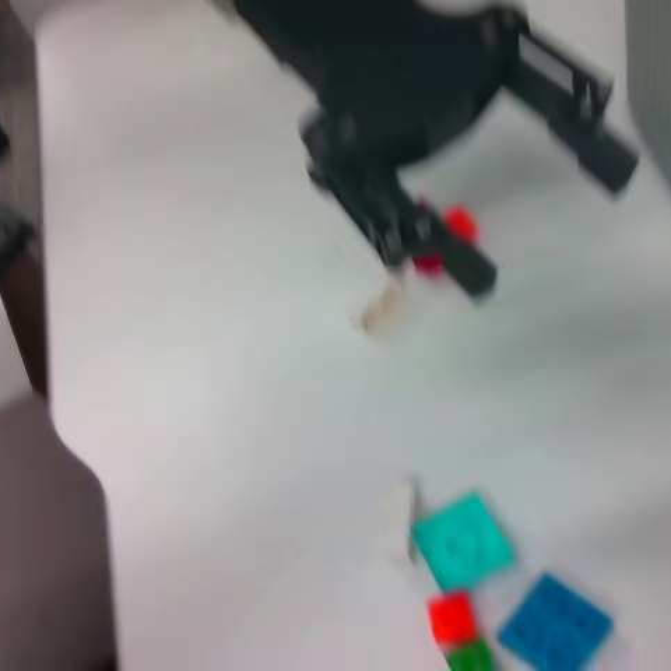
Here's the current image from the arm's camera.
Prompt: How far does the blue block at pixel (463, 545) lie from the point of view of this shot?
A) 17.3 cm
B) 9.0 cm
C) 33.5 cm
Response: C

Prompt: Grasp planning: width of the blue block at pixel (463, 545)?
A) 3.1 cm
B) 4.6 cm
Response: A

